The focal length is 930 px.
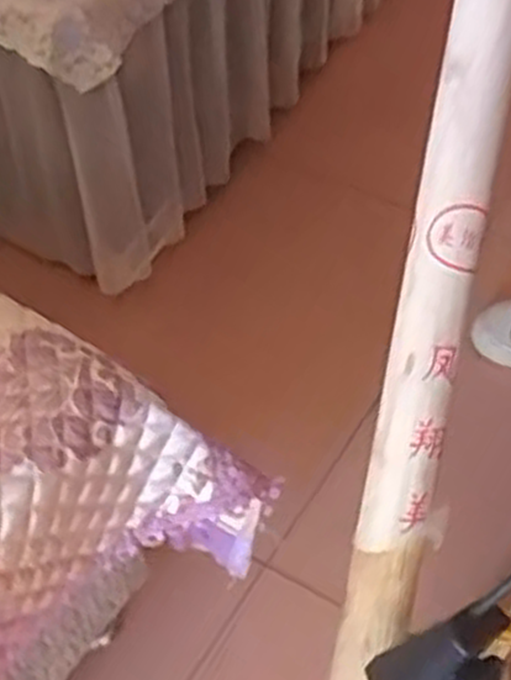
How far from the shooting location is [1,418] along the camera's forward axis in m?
0.658

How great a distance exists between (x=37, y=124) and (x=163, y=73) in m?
0.169

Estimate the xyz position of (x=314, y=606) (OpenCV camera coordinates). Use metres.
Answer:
(0.065, 0.293, 0.998)

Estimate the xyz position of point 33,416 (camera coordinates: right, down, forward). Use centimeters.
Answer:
(-16.0, 5.5, 66.1)

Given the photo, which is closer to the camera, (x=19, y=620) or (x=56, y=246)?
(x=19, y=620)

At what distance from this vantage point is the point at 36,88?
1041 mm

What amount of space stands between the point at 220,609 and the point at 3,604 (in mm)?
407

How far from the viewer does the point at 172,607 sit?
99.6cm

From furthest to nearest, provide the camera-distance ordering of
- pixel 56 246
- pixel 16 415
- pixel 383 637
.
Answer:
pixel 56 246 > pixel 16 415 > pixel 383 637

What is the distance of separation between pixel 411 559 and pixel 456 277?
135mm

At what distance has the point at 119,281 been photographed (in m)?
1.271

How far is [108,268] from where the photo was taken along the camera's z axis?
1.230m

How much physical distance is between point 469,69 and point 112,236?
0.802m

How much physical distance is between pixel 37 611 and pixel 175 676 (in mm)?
328

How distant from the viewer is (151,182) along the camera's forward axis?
4.005ft

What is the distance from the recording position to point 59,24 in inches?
38.16

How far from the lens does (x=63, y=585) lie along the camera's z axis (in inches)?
27.19

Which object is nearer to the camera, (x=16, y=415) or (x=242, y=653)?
(x=16, y=415)

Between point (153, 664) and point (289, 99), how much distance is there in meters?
0.872

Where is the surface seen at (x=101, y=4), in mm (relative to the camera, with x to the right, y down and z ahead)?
(-159, -340, 992)

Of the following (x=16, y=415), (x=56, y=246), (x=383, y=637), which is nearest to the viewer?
(x=383, y=637)

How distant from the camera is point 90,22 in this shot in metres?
0.984
